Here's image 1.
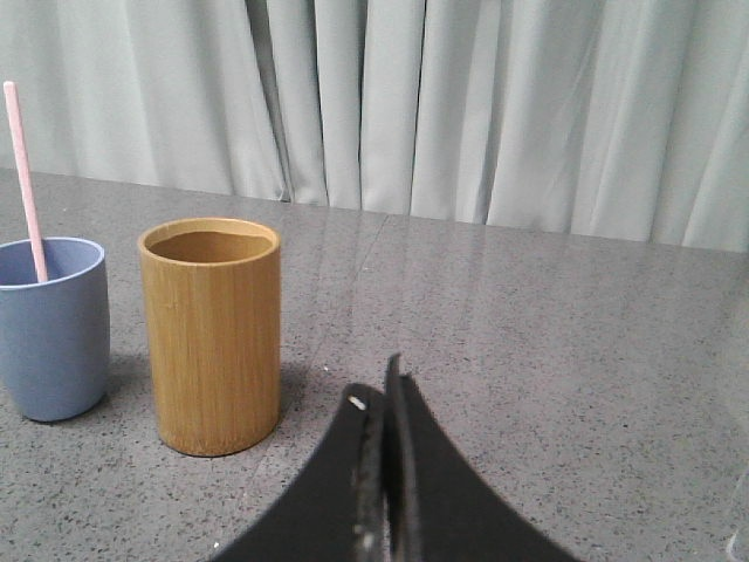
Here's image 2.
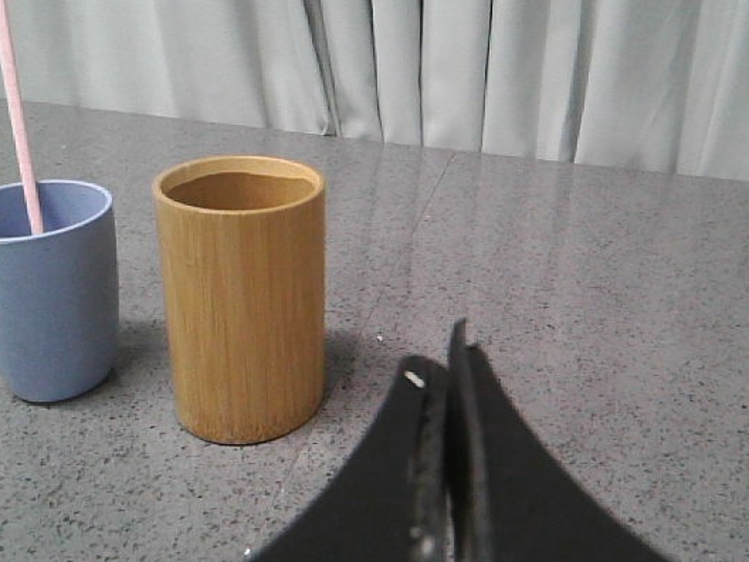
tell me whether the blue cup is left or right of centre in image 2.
left
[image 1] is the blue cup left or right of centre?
left
